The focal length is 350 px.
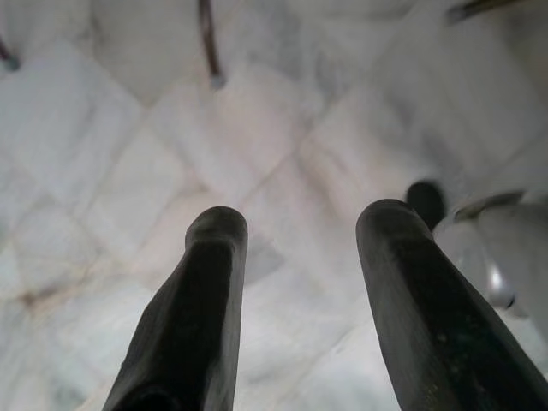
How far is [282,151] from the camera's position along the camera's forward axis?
64.3 cm

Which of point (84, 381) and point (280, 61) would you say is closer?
point (280, 61)

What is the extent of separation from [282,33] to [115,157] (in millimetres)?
399

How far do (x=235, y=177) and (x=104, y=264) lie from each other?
32.7 centimetres

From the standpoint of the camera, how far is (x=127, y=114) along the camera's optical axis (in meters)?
0.681

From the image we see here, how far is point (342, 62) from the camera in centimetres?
61.8

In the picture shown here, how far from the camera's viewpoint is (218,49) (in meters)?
0.645

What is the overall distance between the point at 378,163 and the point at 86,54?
0.613 metres

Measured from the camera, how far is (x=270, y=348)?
0.671 m

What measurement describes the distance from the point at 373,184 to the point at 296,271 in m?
0.213

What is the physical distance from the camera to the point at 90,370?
29.04 inches

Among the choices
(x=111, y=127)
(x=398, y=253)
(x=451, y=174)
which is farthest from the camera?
(x=111, y=127)

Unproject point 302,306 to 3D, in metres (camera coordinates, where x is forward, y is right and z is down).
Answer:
(0.658, 0.048, 0.192)

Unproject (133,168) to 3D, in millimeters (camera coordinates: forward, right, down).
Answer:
(685, -282, -70)

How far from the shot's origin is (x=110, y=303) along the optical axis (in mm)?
714

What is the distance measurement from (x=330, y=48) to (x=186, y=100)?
11.05 inches

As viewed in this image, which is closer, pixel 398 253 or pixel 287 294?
pixel 398 253

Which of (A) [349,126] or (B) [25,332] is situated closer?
(A) [349,126]

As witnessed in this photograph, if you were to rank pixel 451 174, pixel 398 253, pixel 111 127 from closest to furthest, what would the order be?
pixel 398 253 → pixel 451 174 → pixel 111 127

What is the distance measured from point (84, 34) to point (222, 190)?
429 millimetres

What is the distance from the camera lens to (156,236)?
0.689 metres

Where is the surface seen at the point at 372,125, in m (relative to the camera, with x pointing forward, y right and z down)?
(0.619, 0.168, -0.139)

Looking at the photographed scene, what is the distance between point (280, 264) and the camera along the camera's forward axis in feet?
2.163
